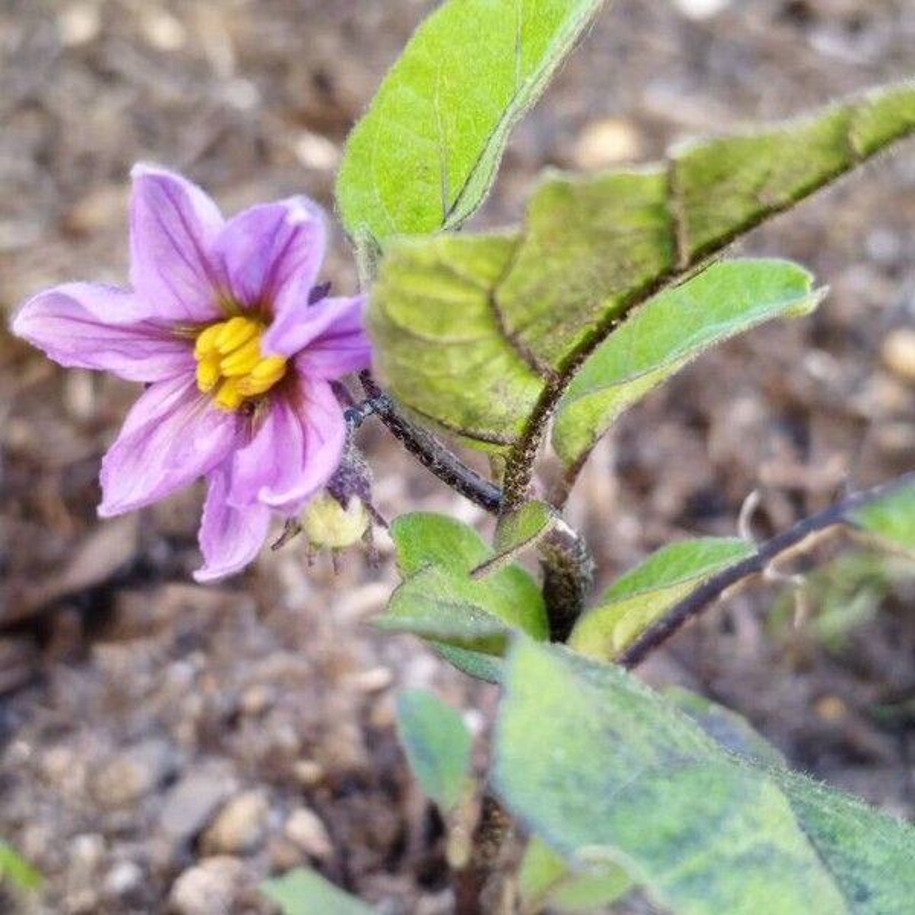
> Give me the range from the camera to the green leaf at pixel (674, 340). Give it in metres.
Close to 0.247 metres.
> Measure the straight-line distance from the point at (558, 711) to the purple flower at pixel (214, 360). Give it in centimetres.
Close to 6.6 centimetres.
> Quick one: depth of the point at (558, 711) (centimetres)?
I'd say 19.8 centimetres.
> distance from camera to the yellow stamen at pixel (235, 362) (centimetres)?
Roughly 24.0 centimetres.
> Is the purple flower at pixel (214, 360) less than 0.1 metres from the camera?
no
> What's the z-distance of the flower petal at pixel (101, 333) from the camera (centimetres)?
The camera is 23.8 centimetres from the flower petal at pixel (101, 333).
